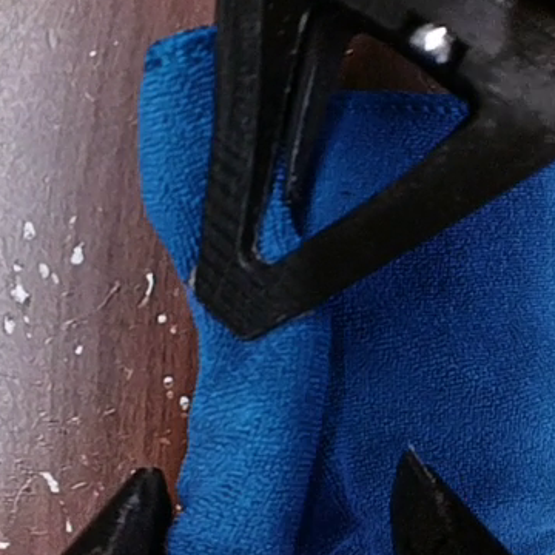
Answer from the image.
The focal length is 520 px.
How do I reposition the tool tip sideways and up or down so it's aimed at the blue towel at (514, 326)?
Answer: You point straight at the blue towel at (514, 326) after moving 2.4 inches to the right and 0.4 inches up.
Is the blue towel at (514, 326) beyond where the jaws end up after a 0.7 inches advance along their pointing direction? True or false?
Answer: true
